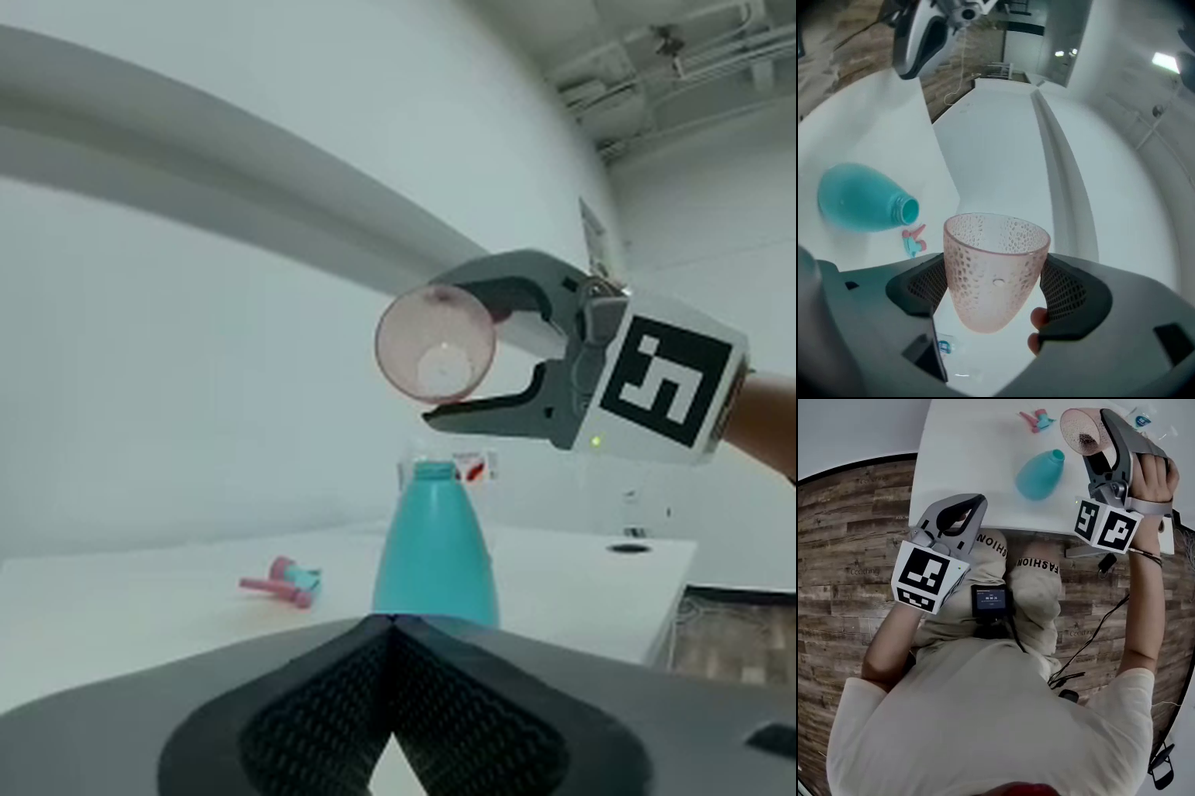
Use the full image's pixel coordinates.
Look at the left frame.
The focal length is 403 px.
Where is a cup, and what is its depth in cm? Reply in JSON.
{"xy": [432, 343], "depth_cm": 26.8}
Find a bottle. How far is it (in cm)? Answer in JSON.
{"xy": [438, 539], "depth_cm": 21.4}
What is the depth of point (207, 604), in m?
0.35
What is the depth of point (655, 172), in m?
2.21
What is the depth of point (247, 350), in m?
0.73
